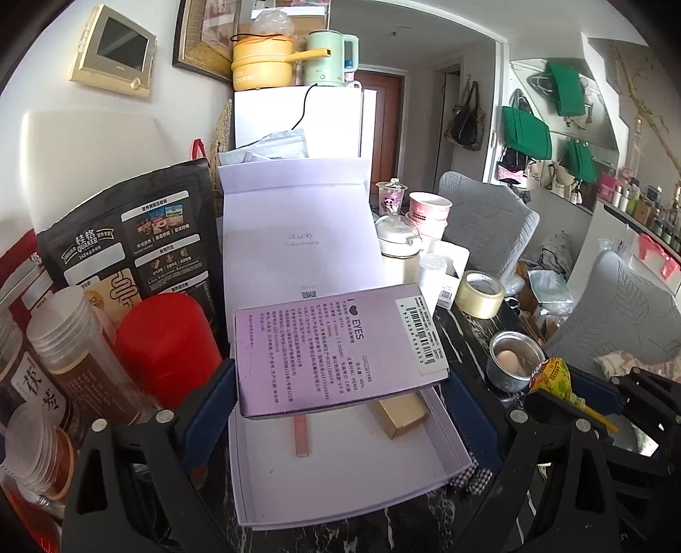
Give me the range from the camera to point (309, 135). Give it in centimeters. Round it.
Approx. 79 cm.
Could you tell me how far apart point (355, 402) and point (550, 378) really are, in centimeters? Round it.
Approx. 10 cm.
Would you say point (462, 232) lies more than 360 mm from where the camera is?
Yep.
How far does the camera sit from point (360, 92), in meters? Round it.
Approx. 0.73 m.
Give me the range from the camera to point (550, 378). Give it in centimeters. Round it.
Approx. 10 cm.
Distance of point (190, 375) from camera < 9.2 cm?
Nope.
